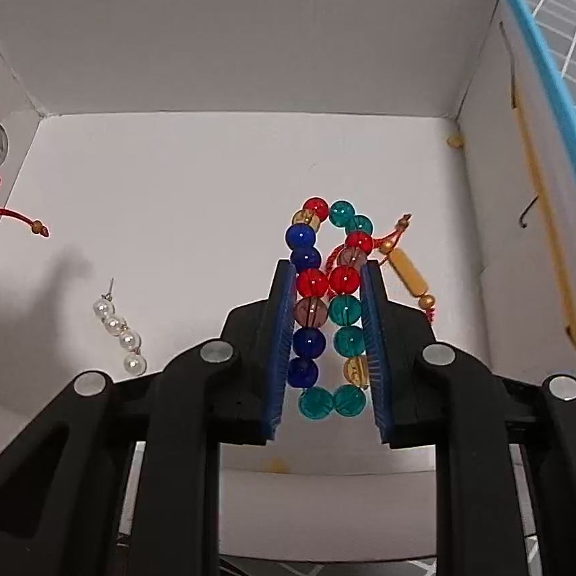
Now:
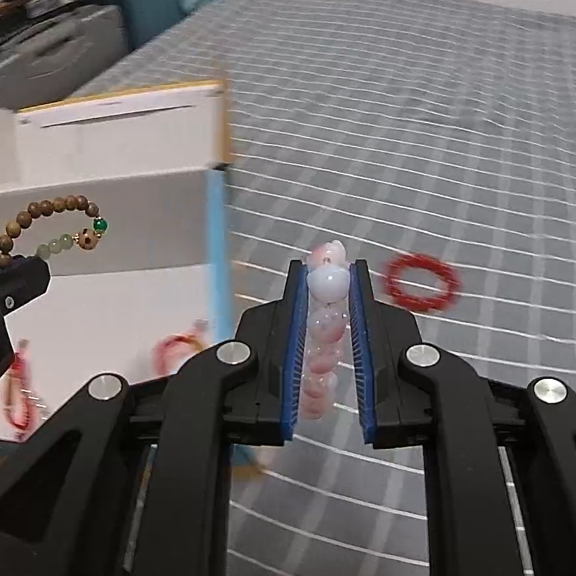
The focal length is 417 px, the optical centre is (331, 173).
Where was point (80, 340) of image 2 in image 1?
[211, 223]
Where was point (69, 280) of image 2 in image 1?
[193, 120]
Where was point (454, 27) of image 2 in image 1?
out of view
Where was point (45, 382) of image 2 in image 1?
[144, 296]
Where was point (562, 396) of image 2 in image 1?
on the gripper
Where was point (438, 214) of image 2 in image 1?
out of view
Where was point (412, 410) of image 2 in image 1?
on the gripper
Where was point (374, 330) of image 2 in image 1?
on the gripper
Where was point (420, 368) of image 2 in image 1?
on the gripper
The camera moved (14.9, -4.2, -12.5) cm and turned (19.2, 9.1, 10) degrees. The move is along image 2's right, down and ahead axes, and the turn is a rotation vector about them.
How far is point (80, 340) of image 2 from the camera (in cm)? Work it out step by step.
Same point in image 1: (211, 223)
Lens distortion: too large to triangulate
Estimated depth ≈ 32.5 cm
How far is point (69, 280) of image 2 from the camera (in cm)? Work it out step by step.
Same point in image 1: (193, 120)
Lens distortion: too large to triangulate
Estimated depth ≈ 37.8 cm
